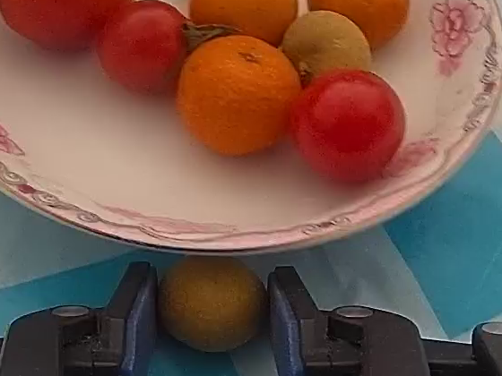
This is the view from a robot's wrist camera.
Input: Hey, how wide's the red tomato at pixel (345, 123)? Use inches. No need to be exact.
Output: 1 inch
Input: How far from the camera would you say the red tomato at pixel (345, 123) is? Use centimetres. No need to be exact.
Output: 16 centimetres
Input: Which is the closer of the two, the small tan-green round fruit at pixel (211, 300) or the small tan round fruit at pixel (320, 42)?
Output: The small tan-green round fruit
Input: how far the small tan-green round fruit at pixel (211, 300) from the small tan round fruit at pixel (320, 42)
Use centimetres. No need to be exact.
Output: 8 centimetres
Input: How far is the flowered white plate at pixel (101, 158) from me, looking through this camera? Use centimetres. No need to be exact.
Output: 19 centimetres
